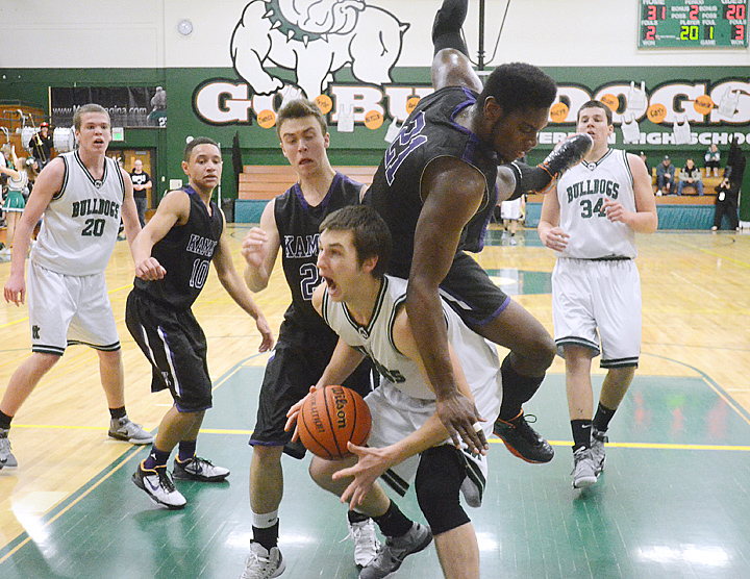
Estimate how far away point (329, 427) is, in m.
2.492
